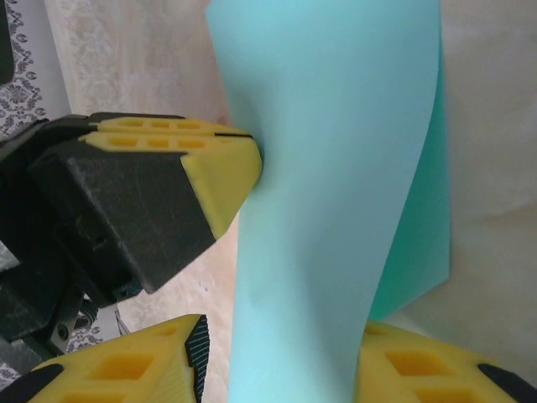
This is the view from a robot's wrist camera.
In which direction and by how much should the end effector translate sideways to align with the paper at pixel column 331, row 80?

That's 0.019 metres to the right.

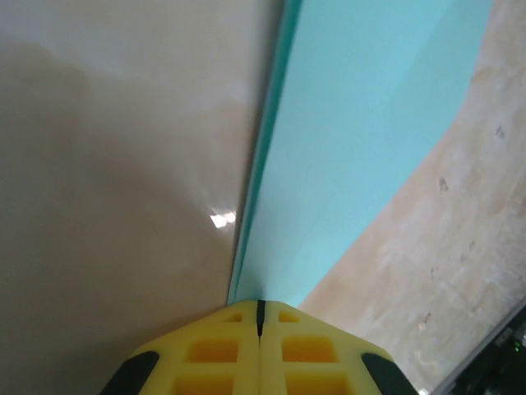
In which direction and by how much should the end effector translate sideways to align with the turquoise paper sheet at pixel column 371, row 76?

That's 0.031 metres to the right.

